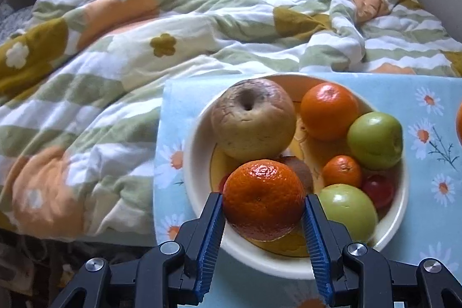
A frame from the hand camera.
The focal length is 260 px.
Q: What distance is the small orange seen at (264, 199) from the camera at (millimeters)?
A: 105 millimeters.
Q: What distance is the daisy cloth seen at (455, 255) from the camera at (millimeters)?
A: 195 millimeters.
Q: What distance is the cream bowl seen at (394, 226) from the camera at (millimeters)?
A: 180 millimeters.
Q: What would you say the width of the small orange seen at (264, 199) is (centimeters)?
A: 3.6 centimeters.
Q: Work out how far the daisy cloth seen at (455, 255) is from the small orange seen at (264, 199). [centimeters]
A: 24.4 centimeters.
